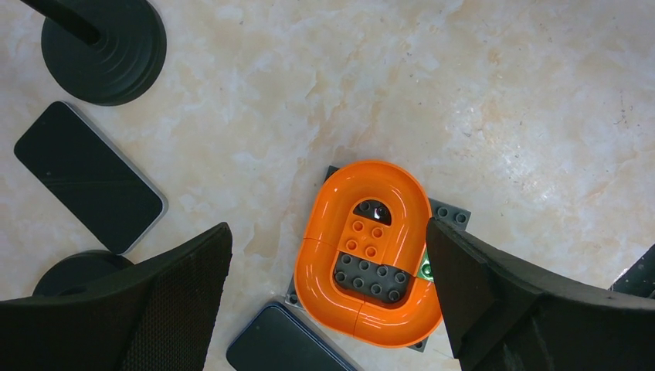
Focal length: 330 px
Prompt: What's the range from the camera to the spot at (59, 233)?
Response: It's about 31.5 cm away.

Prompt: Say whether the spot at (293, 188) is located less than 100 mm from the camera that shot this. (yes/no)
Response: No.

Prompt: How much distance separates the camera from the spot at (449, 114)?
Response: It's roughly 29.3 cm from the lens.

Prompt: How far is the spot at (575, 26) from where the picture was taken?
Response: 28.6 cm from the camera.

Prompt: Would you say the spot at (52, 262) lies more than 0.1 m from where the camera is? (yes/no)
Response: Yes.

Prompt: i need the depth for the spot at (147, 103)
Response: About 31.1 cm from the camera.

